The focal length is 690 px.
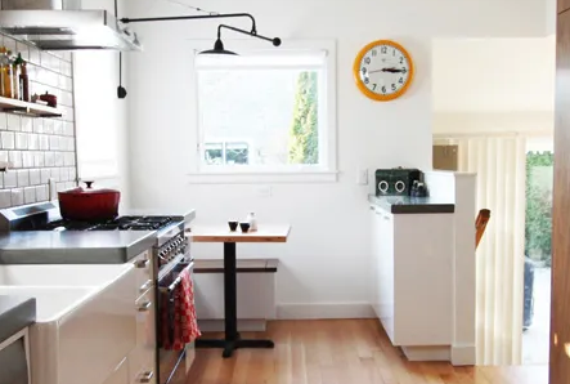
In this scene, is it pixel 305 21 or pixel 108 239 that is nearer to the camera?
pixel 108 239

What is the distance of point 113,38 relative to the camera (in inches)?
129

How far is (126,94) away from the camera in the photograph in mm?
5070

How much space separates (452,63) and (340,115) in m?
1.34

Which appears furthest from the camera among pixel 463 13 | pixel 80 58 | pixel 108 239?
pixel 463 13

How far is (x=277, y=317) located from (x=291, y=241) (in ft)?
2.01

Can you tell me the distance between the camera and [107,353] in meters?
2.06

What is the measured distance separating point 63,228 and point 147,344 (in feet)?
2.42

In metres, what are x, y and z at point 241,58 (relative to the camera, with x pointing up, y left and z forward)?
(1.02, 0.33, 5.41)

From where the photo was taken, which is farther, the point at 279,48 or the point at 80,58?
the point at 279,48

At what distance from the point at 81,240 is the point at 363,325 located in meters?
3.05

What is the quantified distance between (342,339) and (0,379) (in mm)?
3626

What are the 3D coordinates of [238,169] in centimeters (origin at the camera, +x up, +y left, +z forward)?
(17, 36, 544)

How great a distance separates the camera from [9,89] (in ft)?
9.98

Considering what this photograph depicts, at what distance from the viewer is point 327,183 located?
538 cm

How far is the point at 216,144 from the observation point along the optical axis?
5.50 meters

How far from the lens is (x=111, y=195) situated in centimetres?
340

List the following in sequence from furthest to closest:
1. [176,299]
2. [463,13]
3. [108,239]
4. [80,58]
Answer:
1. [463,13]
2. [80,58]
3. [176,299]
4. [108,239]

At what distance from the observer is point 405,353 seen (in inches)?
169

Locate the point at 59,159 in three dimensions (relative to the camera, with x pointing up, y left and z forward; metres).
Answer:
(0.17, 1.22, 3.85)

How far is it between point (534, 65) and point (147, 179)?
340 cm

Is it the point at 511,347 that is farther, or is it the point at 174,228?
the point at 511,347

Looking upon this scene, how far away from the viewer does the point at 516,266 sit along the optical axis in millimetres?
6097
